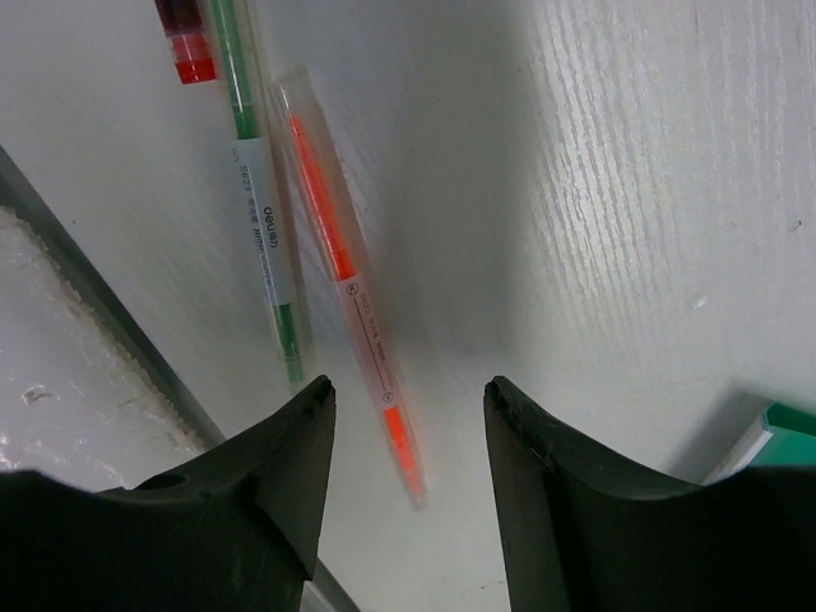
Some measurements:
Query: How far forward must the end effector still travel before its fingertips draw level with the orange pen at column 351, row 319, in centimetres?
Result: 2.1 centimetres
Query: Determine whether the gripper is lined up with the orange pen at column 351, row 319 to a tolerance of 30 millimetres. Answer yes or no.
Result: yes
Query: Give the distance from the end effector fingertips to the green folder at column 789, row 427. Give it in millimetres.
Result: 114 millimetres
